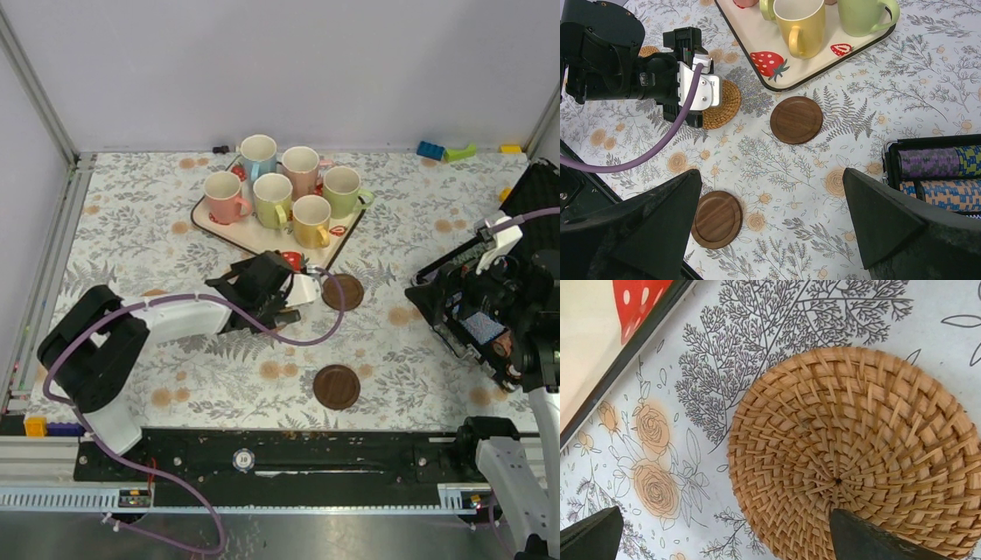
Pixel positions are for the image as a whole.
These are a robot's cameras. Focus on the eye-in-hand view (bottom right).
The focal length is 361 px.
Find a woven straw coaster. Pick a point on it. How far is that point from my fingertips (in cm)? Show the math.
Where the fingertips would meet: pixel (725, 516), depth ≈ 14.9 cm
Woven straw coaster: pixel (859, 460), depth ≈ 13.7 cm
Ahead = object depth - fingertip depth = 13.7 - 14.9 = -1.2 cm
Right of the fingertips ≈ 5.1 cm
Down from the fingertips ≈ -2.3 cm
Distance = √(ahead² + right² + down²) = √((-1.2)² + 5.1² + (-2.3)²) = 5.7 cm
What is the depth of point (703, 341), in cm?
16.6
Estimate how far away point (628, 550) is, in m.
0.272
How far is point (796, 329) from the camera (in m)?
0.140
